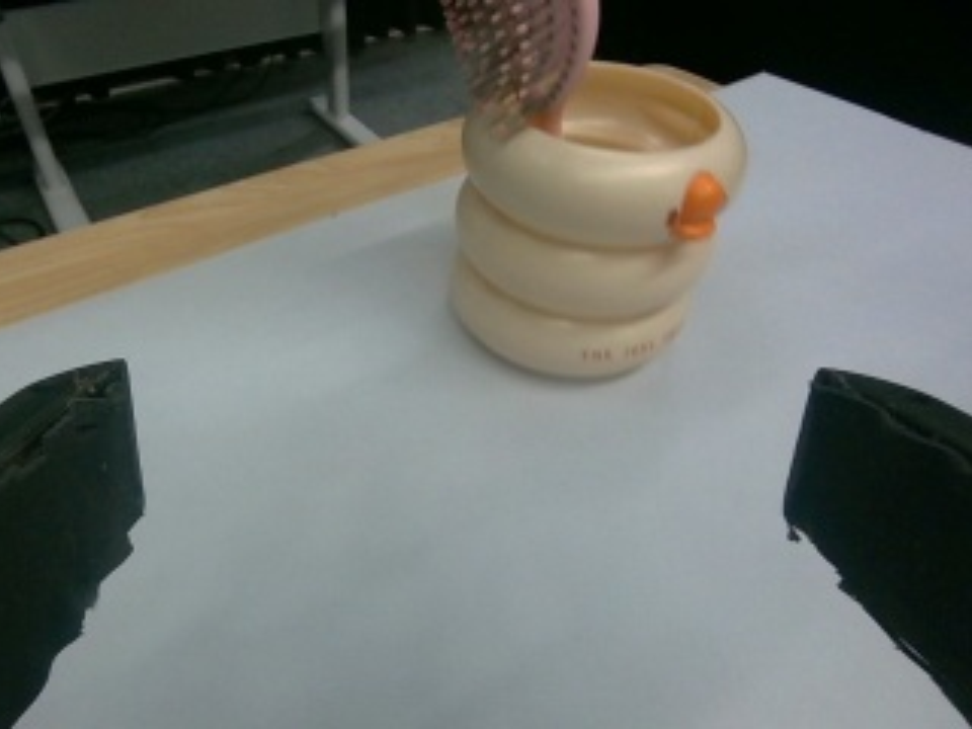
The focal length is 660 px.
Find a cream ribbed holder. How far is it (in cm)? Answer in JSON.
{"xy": [590, 205], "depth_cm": 21.7}
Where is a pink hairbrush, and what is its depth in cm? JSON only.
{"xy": [523, 37], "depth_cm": 20.3}
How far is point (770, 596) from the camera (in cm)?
21.0
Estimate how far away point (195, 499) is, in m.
0.23
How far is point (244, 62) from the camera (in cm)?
203.2
